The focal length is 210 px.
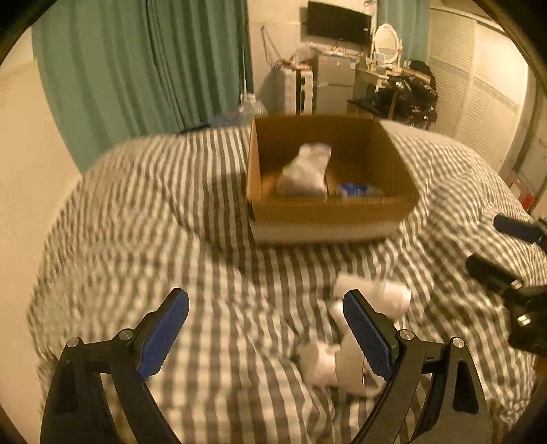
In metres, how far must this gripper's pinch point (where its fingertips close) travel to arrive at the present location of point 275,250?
0.158

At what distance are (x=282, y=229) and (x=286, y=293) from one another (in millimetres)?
80

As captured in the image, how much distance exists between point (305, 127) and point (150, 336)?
0.363 meters

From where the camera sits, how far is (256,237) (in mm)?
271

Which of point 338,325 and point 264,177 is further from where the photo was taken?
point 264,177

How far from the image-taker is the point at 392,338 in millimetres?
64

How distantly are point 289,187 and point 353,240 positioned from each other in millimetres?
123

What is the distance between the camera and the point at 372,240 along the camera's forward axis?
28.3 centimetres

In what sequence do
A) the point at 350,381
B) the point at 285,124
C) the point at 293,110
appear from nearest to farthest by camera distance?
the point at 350,381 < the point at 285,124 < the point at 293,110

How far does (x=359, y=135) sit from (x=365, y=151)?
0.115 feet

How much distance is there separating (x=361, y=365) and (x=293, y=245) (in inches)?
7.09

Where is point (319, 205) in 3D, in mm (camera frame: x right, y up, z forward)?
(52, 28, 215)

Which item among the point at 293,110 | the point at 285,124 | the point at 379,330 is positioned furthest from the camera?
the point at 293,110

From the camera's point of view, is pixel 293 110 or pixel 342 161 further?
pixel 293 110

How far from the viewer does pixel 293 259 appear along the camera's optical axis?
280 millimetres

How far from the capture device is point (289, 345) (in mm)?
215

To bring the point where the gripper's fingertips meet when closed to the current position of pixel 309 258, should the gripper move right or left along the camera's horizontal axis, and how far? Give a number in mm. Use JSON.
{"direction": "right", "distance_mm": 54}

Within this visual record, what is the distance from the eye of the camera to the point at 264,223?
0.797ft

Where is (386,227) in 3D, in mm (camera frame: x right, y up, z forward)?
(157, 6, 251)

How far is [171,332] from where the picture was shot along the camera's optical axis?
0.267 feet

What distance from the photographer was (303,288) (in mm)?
257

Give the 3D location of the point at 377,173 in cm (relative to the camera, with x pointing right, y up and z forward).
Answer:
(18.0, 9.7, 30.9)

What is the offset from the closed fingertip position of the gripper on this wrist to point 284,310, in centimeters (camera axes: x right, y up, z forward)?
(1.8, -6.1, 11.2)

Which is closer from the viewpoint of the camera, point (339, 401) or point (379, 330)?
point (379, 330)

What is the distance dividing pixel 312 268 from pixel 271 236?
69 mm

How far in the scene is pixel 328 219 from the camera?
0.235 metres

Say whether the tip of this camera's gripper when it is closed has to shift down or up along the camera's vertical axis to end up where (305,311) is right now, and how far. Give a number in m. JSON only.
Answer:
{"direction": "down", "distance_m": 0.063}
